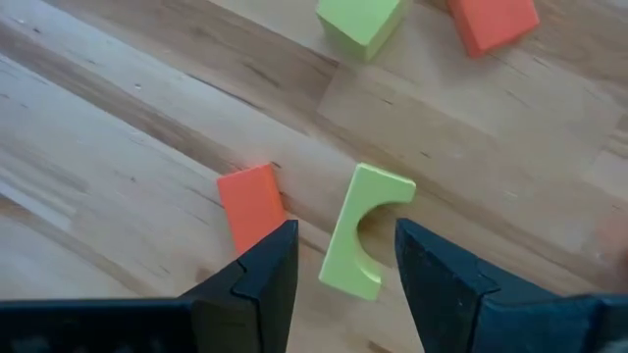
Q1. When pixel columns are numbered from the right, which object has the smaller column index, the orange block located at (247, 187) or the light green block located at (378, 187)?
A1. the light green block

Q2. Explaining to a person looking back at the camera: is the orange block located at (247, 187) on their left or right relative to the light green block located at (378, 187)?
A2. right

